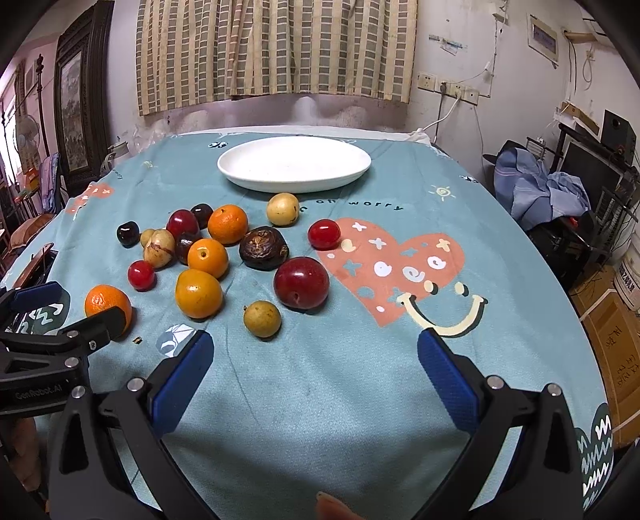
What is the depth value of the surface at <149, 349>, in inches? about 5.7 in
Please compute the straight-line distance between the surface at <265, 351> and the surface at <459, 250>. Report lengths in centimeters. about 21.0 cm
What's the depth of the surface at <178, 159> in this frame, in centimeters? about 47.4 cm
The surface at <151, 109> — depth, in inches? about 36.7 in
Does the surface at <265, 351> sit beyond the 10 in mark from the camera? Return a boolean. false
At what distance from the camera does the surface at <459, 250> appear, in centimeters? about 22.7 cm
